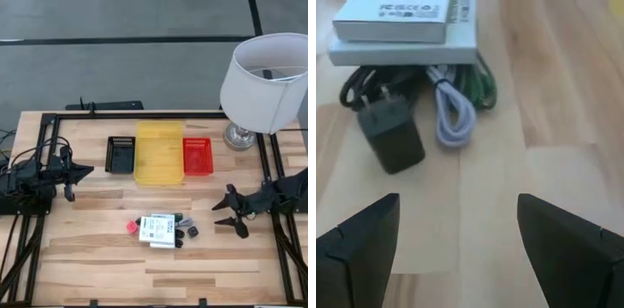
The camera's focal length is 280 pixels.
Prompt: What's the camera's distance to the spot at pixel (596, 32) in cm? Digits only.
Response: 26.5

Prompt: how far is the spot at pixel (391, 138) from the small black plug cube at pixel (391, 132) in real life
(Unit: cm) Digits only.
Response: 0.5

Prompt: Can you tell how far the small black plug cube at pixel (391, 132) is from the camera in cm? Digits only.
Response: 16.0

